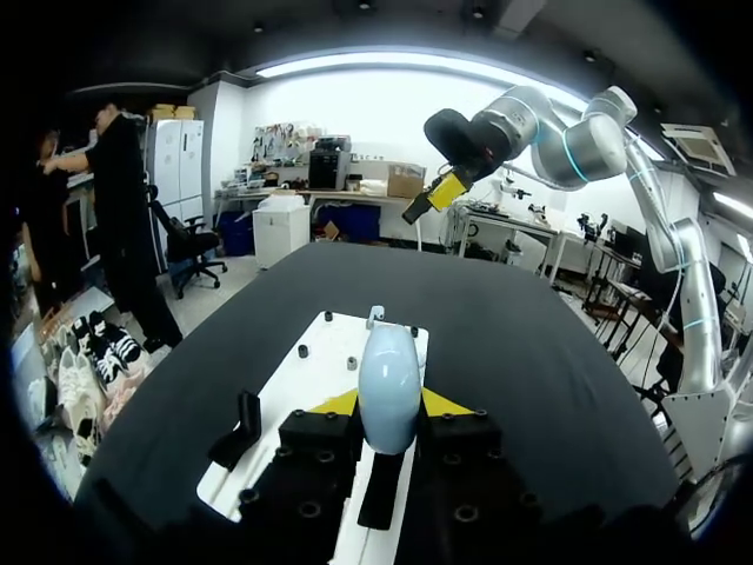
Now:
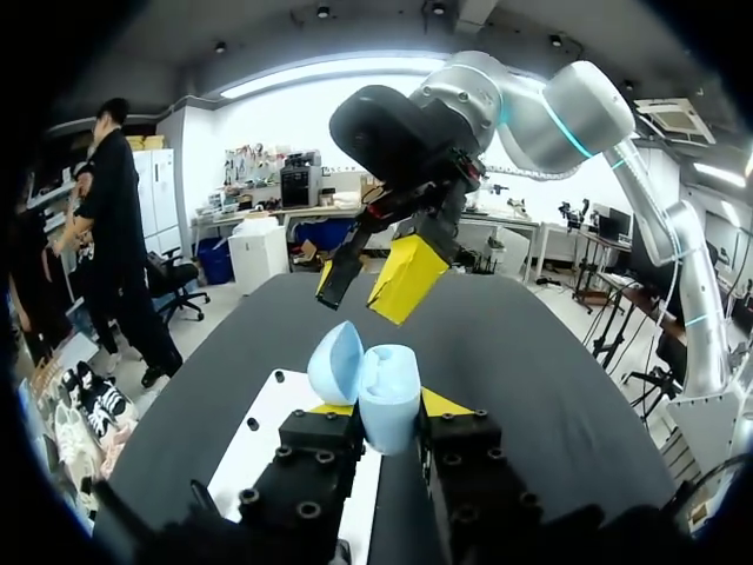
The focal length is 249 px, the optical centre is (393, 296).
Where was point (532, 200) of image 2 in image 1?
[552, 209]
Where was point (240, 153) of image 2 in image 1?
[270, 132]
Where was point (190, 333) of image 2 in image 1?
[203, 301]
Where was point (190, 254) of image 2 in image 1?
[210, 225]
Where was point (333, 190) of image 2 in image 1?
[360, 176]
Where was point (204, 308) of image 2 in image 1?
[221, 277]
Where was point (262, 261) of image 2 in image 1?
[285, 237]
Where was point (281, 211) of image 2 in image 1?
[307, 191]
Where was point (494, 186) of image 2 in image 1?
[517, 191]
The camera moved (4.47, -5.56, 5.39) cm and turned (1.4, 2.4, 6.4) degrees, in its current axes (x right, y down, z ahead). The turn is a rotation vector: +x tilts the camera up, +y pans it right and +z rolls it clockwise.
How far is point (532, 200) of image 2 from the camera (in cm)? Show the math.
Match in image 1: (552, 209)
Lens distortion: too large to triangulate
Depth: about 229.6 cm
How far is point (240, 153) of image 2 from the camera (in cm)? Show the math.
Match in image 1: (270, 132)
Lens distortion: too large to triangulate
Depth: about 256.2 cm
